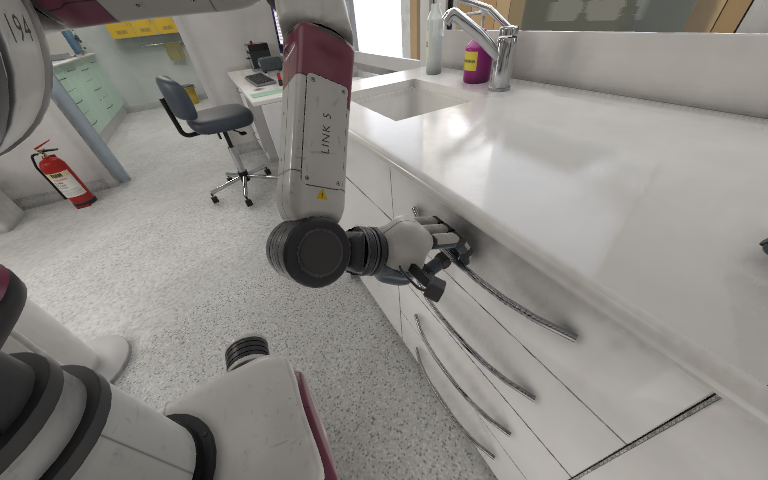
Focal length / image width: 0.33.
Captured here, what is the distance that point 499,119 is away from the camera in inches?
21.53

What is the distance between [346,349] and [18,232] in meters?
2.749

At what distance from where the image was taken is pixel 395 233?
0.332 metres

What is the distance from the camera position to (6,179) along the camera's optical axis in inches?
85.57

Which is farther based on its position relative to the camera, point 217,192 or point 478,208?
point 217,192

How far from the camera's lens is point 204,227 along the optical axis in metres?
1.902

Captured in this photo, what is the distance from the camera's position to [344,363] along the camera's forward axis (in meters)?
1.091

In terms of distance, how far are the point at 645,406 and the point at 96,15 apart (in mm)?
664

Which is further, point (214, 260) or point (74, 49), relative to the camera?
point (74, 49)

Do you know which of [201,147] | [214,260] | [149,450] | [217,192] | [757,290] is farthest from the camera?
[201,147]

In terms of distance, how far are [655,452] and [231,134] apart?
3.288 metres

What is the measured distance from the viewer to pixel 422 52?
3.918ft

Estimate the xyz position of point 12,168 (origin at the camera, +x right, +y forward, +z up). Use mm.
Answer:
(-2889, 2158, 556)

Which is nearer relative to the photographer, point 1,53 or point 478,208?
point 1,53

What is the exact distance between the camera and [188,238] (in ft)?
5.964

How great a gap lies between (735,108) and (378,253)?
66.6cm

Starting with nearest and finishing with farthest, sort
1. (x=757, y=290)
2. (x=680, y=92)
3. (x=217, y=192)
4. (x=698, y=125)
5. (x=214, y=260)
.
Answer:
(x=757, y=290) → (x=698, y=125) → (x=680, y=92) → (x=214, y=260) → (x=217, y=192)

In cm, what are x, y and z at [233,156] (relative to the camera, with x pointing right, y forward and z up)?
(-111.6, 205.7, 61.9)

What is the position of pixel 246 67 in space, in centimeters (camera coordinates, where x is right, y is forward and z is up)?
(-125.4, 253.0, 157.3)

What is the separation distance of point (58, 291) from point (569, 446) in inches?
92.73

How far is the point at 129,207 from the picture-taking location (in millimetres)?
2204

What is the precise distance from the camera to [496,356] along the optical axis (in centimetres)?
47.2

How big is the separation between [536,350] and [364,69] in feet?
6.068
